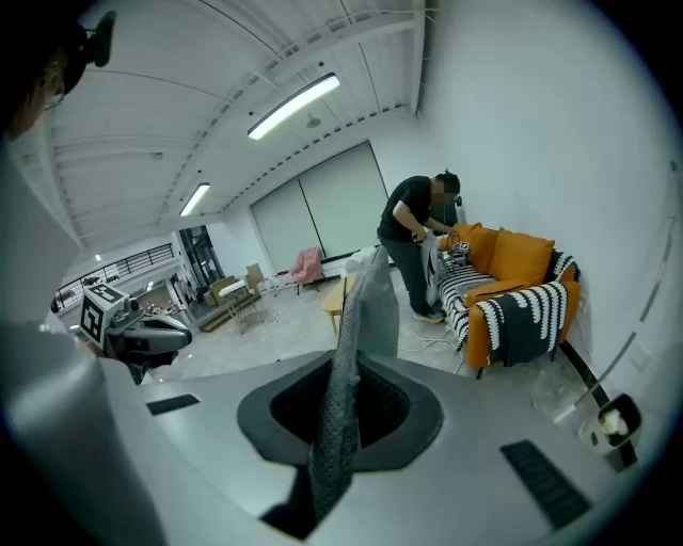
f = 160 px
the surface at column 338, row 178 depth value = 313 centimetres
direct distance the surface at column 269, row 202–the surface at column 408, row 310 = 405 centimetres
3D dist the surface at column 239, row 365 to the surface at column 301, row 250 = 297 centimetres
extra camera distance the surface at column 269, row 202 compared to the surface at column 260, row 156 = 133 centimetres
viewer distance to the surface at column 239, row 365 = 166 centimetres
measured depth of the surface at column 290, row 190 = 352 centimetres
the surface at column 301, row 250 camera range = 404 centimetres
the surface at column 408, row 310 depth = 171 centimetres
